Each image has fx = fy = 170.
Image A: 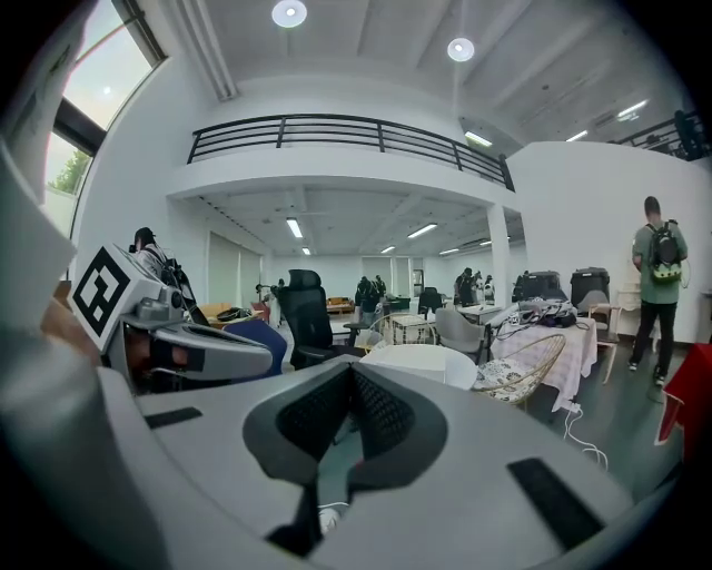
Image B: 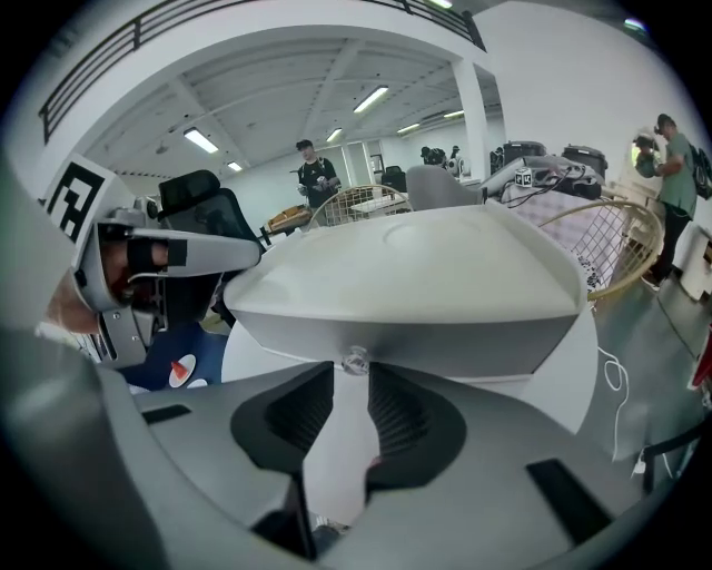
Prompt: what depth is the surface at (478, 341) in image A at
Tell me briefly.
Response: Estimated at 1.14 m.

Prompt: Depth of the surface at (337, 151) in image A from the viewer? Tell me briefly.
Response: The camera is 1.84 m from the surface at (337, 151) in image A.

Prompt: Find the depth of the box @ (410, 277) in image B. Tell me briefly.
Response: I'd estimate 0.10 m.

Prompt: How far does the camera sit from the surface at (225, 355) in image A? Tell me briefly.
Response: Maybe 0.11 m.

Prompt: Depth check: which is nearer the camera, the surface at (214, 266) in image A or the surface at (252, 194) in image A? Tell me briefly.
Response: The surface at (252, 194) in image A, I think.

